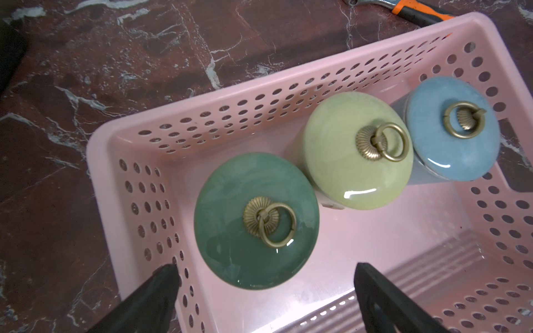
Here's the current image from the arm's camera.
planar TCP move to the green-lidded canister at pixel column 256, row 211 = left: 0.6 cm, up: 1.8 cm
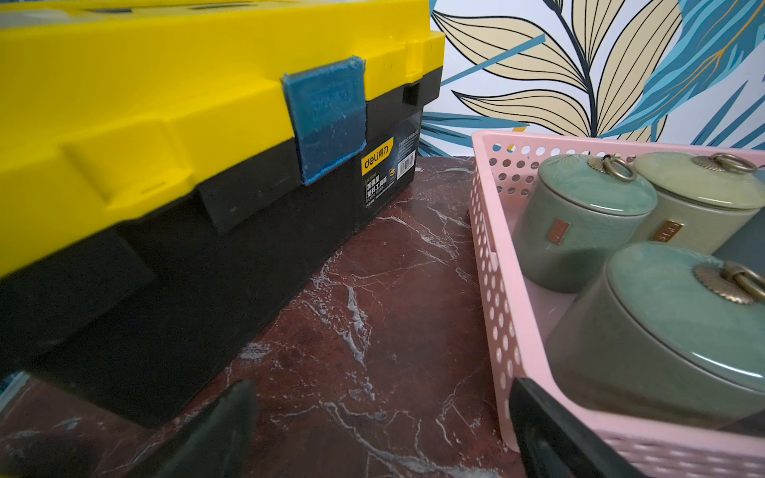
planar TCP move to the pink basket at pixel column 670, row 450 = right: 11.4 cm, down: 3.0 cm
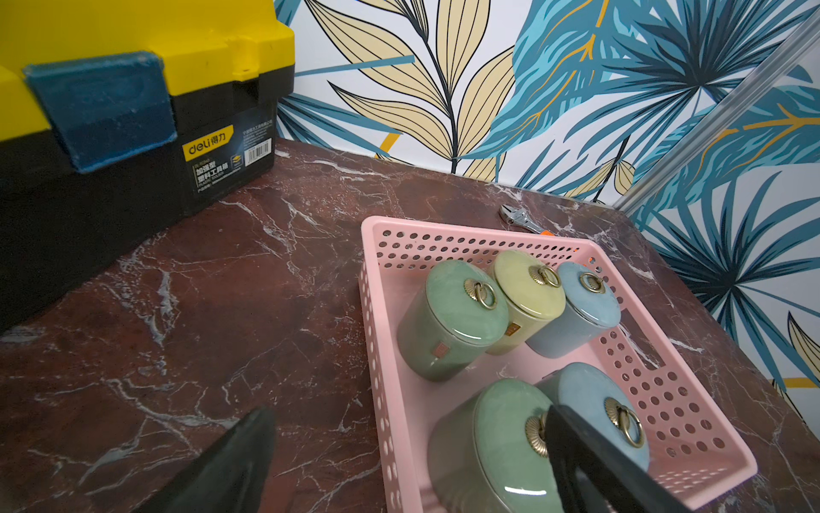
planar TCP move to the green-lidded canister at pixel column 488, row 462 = right: 4.8 cm, down: 9.7 cm
